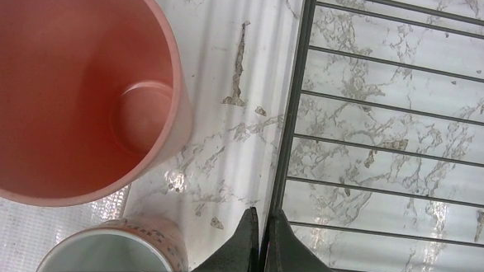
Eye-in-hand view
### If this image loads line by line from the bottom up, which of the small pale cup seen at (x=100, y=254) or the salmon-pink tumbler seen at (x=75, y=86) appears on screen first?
the small pale cup

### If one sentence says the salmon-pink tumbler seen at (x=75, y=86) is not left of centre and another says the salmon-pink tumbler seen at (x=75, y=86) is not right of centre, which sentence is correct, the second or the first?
the second

